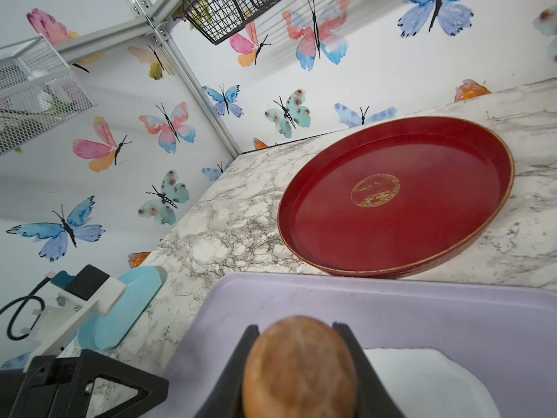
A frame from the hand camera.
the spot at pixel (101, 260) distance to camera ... 56.8 cm
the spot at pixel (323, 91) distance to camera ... 55.0 cm
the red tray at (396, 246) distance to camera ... 25.9 cm
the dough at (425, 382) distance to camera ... 16.9 cm
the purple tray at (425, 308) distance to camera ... 20.3 cm
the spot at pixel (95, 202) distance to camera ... 56.5 cm
